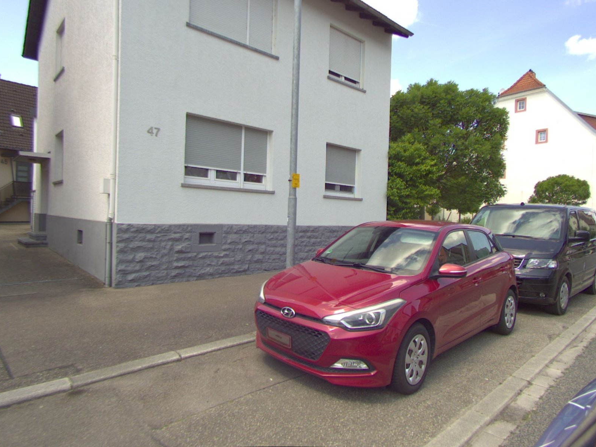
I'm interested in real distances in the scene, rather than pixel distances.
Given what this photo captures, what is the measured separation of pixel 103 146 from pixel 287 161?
3.97m

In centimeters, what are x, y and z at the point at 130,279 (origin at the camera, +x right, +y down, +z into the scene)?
(-299, 97, 649)

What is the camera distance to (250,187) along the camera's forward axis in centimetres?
816

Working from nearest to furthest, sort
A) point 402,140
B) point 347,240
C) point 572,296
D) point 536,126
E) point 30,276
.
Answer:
1. point 347,240
2. point 30,276
3. point 572,296
4. point 402,140
5. point 536,126

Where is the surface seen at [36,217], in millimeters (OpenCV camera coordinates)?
(-9004, -203, 12365)

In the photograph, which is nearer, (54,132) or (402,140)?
(54,132)

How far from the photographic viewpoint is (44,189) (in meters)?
12.1

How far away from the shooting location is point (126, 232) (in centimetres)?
641

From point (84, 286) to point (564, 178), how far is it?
30.6m

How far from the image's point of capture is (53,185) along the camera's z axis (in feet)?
34.3

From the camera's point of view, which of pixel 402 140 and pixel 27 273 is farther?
pixel 402 140

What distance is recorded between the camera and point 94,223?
7246 millimetres

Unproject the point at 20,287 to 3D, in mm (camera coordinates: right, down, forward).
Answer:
(-4763, 1047, 6165)

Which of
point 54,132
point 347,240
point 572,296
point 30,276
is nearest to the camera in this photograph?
point 347,240

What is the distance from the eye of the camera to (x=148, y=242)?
22.0 ft

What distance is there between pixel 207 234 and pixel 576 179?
1124 inches

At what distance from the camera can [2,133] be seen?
72.9 feet

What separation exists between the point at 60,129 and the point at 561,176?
30.8 meters

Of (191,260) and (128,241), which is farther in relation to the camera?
(191,260)

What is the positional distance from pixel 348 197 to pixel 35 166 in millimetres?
10922

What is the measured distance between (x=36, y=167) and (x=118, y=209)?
8.84 m

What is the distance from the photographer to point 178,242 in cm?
708

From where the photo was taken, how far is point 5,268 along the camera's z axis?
7548 millimetres
